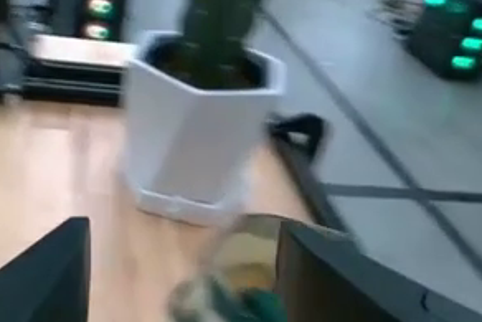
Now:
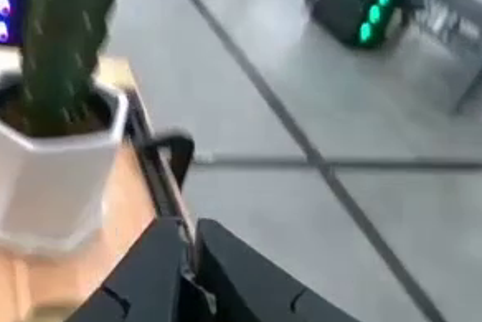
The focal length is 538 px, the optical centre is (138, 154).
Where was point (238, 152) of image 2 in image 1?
[330, 179]
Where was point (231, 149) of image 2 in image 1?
[323, 175]
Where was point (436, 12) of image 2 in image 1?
out of view
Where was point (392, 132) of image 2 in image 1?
out of view
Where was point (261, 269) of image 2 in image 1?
on the gripper
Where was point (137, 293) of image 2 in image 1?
on the gripper
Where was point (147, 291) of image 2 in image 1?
on the gripper
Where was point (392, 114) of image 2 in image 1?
out of view
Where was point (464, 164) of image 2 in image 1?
out of view
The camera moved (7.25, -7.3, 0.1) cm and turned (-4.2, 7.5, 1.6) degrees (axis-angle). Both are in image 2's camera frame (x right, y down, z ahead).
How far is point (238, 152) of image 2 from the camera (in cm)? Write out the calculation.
Same point in image 1: (330, 179)
Lens distortion: small
Without the rotation = (330, 179) rotated by (4.2, -7.5, -1.6) degrees = (254, 135)
Shift in y = 135 - 152 = -17 px
Pixels from centre = 135 - 154 = -19 px
Depth = (focal length × move down - pixels from centre × move ahead) / shift = (538 × (-7.3) - (-19) × 0.1) / (-17) = (-3927.4 - (-1.9)) / (-17) = -3925.5 / (-17) = 230.9 cm
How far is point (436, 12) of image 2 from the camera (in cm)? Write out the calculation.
Same point in image 1: out of view, so can't triangulate
Depth by eye ≈ 354.7 cm
